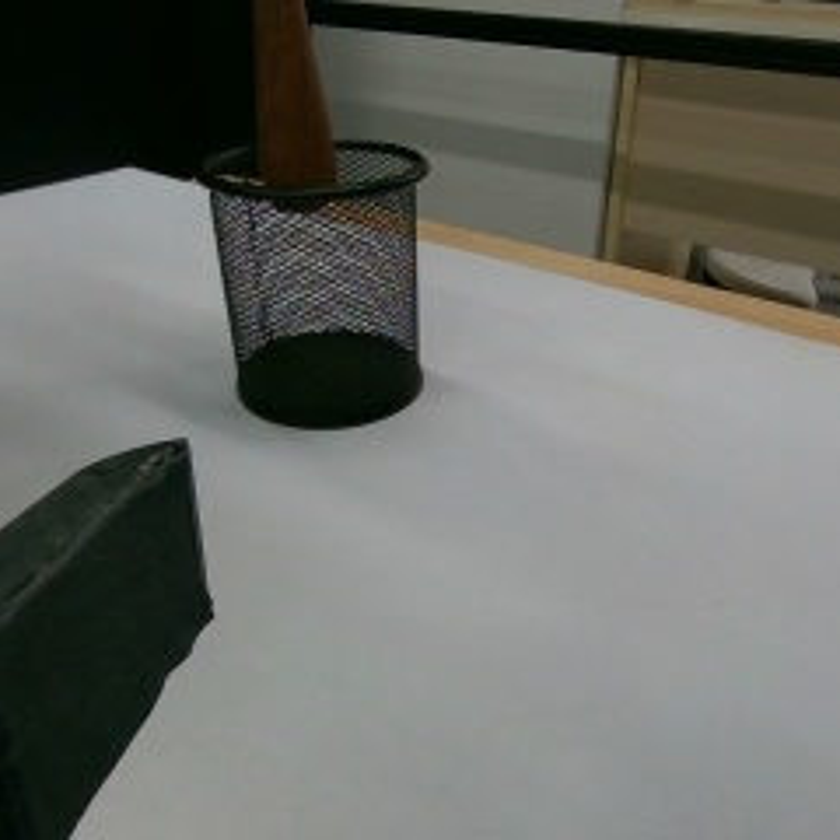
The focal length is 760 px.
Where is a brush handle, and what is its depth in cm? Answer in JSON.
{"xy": [292, 92], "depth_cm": 28.2}
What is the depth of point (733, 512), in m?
0.280
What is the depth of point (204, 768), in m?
0.184
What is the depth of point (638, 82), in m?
1.383
